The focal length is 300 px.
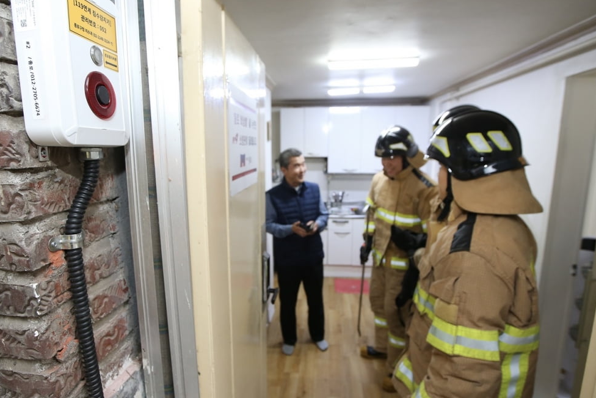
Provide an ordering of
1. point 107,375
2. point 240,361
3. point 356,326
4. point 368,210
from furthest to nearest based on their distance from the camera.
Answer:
1. point 356,326
2. point 368,210
3. point 240,361
4. point 107,375

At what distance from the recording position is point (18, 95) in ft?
1.33

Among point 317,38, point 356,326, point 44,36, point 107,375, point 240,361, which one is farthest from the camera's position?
point 356,326

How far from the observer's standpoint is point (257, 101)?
3.74ft

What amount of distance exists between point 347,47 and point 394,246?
4.35ft

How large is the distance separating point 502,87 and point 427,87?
3.19 ft

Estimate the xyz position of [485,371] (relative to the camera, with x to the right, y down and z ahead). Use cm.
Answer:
(56, 51, 92)

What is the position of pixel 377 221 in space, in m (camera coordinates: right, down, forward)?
(0.58, 0.16, 2.24)

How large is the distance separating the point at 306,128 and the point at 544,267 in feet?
9.45

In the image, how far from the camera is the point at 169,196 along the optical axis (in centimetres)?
56

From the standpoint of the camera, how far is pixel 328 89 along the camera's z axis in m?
3.33

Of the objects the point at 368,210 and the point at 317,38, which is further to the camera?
the point at 368,210

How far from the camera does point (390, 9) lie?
132 cm

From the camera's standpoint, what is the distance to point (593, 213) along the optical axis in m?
1.89

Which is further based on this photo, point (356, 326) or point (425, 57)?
point (356, 326)

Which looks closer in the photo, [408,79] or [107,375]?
[107,375]

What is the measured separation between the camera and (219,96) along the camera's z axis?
2.18 ft

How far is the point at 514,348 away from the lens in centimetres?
100

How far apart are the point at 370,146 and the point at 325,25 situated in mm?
2612

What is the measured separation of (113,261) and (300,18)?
131cm

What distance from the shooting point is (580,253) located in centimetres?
185

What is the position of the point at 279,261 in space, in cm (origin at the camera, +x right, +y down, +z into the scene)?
(-14, 48, 233)

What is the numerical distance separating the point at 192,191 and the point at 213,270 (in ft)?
0.59
